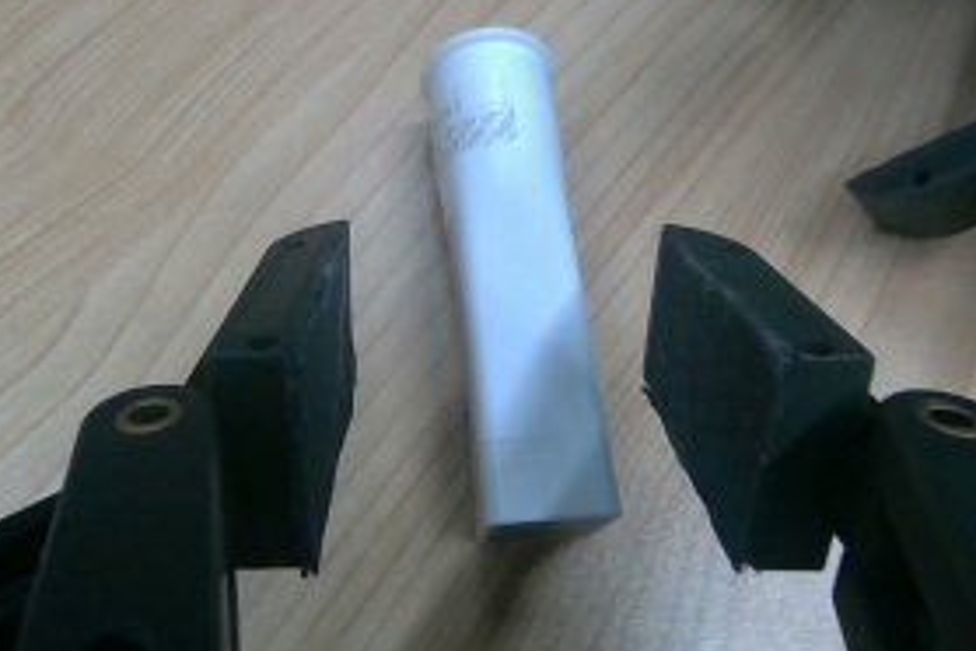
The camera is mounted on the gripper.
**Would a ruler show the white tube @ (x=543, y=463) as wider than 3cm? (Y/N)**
N

